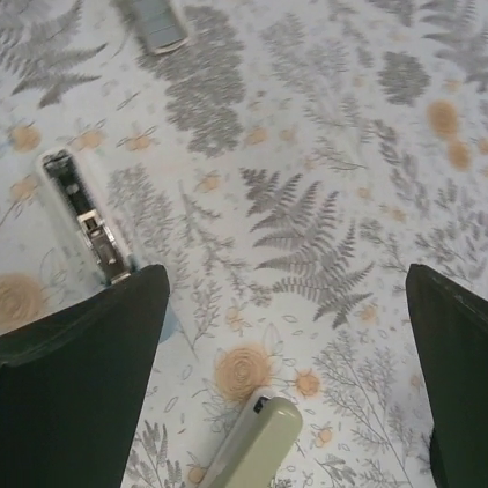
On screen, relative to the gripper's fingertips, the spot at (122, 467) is lower.
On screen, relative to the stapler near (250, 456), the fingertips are higher.
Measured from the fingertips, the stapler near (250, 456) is 21.0 centimetres away.
